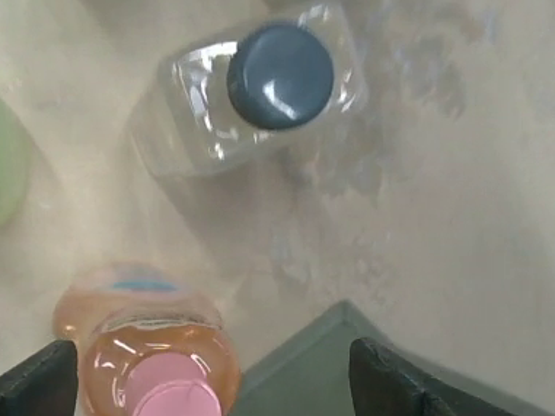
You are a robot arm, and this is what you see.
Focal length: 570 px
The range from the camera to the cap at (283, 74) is nineteen centimetres.
